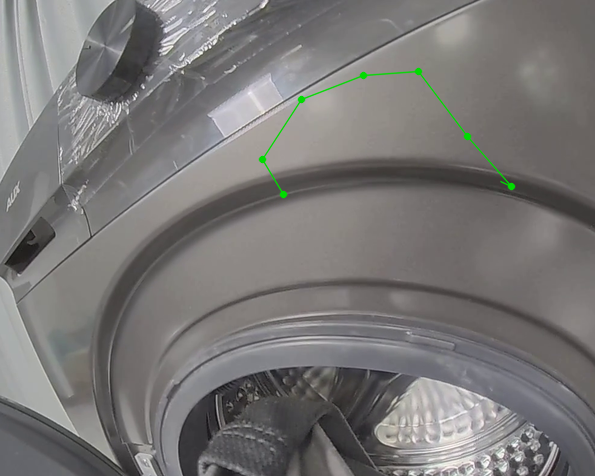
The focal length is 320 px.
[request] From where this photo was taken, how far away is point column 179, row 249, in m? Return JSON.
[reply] {"result_m": 0.171}
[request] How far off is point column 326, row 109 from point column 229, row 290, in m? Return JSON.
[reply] {"result_m": 0.104}
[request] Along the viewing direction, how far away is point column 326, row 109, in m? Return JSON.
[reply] {"result_m": 0.119}
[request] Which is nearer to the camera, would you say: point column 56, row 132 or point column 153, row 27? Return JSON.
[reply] {"result": "point column 153, row 27"}
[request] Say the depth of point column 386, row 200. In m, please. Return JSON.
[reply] {"result_m": 0.126}
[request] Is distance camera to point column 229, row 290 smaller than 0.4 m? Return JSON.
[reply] {"result": true}
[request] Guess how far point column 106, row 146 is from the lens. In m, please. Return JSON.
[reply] {"result_m": 0.157}
